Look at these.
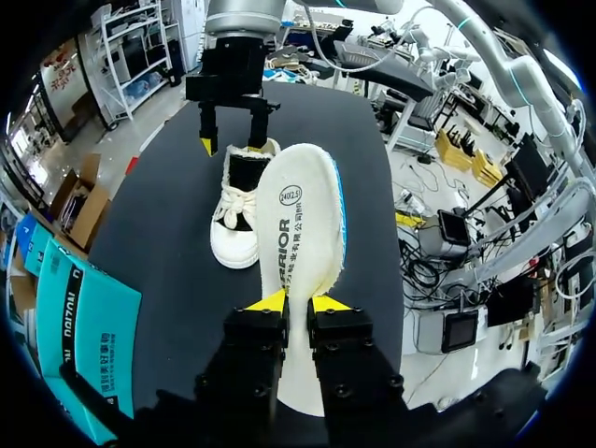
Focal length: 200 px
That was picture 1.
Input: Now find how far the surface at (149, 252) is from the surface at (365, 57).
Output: 147.4 centimetres.
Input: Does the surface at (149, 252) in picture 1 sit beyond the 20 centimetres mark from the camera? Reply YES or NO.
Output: YES.
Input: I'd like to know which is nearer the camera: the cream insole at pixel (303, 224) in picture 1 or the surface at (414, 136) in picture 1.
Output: The cream insole at pixel (303, 224) in picture 1.
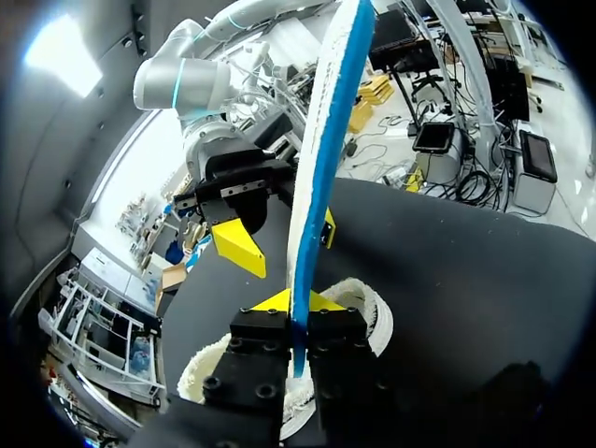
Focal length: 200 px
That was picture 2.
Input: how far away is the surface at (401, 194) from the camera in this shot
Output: 23.9 centimetres.
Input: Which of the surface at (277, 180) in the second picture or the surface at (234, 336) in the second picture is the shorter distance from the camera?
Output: The surface at (234, 336) in the second picture.
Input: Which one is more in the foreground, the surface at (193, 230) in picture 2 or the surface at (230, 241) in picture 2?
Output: The surface at (230, 241) in picture 2.
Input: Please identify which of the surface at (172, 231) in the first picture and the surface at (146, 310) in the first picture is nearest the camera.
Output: The surface at (146, 310) in the first picture.
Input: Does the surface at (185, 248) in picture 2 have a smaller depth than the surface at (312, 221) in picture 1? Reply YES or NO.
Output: NO.
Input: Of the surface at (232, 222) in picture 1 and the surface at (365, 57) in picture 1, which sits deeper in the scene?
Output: The surface at (365, 57) in picture 1.
